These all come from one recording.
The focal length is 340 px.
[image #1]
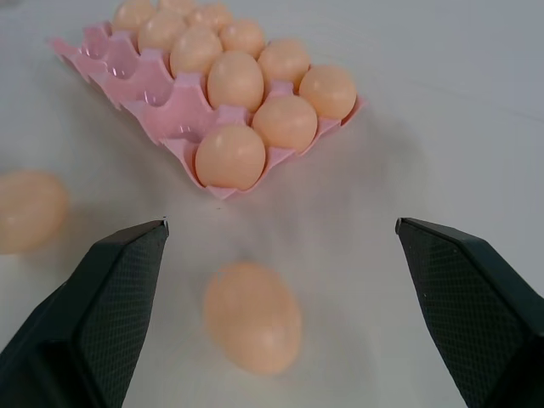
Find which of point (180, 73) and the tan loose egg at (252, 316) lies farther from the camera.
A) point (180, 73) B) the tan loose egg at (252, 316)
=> A
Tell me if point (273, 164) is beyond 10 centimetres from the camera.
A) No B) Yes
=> B
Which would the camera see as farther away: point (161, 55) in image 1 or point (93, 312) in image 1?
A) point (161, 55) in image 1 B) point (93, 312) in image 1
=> A
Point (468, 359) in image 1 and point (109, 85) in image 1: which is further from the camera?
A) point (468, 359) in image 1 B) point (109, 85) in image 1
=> B
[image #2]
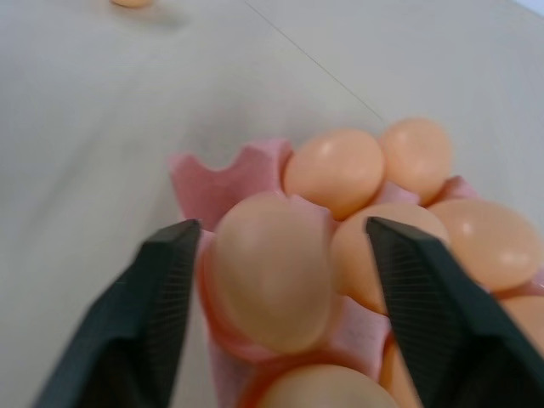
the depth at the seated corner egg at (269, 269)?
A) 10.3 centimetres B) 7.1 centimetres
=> A
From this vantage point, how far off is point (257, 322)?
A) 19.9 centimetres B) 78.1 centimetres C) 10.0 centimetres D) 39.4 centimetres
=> C
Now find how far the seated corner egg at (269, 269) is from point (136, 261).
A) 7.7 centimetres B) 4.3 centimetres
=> B
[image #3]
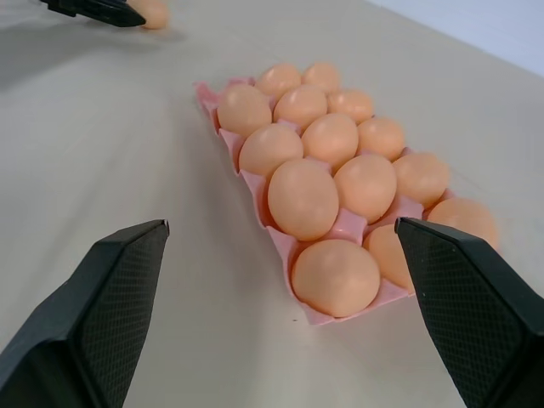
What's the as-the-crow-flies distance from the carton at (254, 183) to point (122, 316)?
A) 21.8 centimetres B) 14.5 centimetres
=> B
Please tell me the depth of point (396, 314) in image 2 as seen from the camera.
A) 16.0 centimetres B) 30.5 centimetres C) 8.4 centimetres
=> C
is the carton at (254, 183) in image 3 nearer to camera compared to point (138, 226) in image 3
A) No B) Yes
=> A
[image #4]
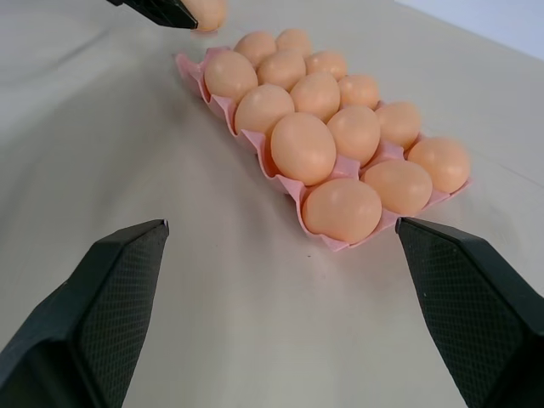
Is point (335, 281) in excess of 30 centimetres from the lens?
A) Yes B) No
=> B
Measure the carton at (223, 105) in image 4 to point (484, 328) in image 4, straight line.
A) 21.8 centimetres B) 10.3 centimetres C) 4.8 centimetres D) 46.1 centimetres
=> A
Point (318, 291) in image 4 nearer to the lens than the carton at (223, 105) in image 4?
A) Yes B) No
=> A
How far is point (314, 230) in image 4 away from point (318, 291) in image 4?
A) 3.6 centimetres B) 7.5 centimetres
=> A
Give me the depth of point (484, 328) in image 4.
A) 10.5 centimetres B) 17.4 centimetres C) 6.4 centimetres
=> C
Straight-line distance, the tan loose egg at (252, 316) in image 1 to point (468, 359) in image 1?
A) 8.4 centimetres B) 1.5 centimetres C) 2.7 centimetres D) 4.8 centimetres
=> A
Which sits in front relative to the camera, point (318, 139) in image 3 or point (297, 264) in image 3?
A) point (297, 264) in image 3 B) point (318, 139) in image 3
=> A
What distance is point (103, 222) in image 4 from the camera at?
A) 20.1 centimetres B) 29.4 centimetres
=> A
